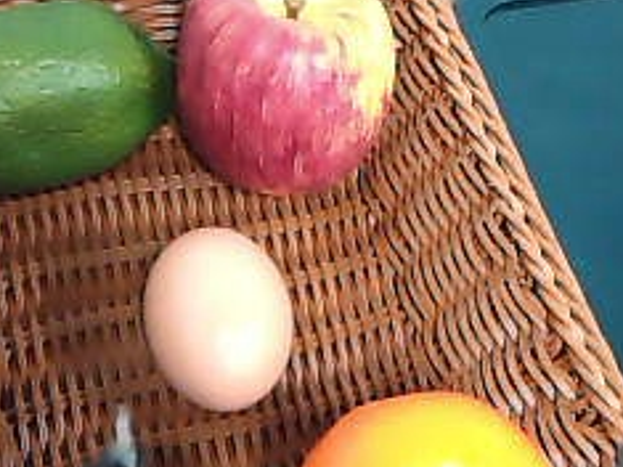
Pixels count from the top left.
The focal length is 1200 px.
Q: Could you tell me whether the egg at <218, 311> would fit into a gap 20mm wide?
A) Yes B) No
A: B
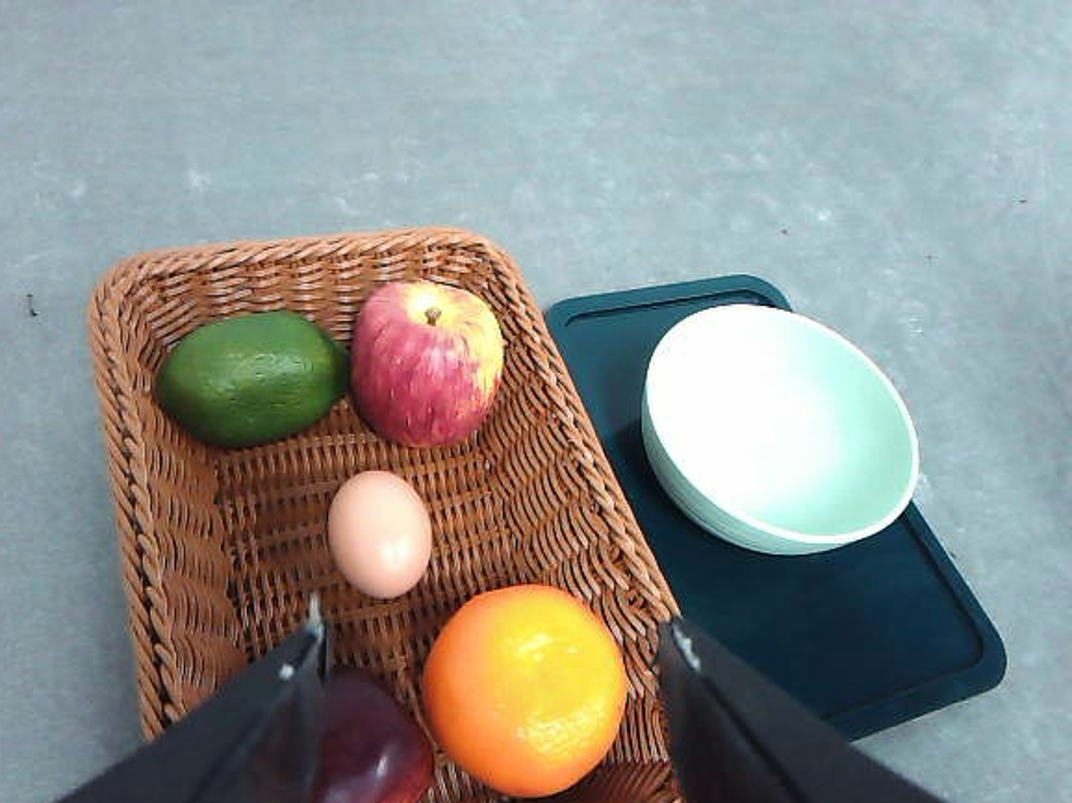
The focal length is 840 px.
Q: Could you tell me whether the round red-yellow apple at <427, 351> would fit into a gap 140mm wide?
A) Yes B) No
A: A
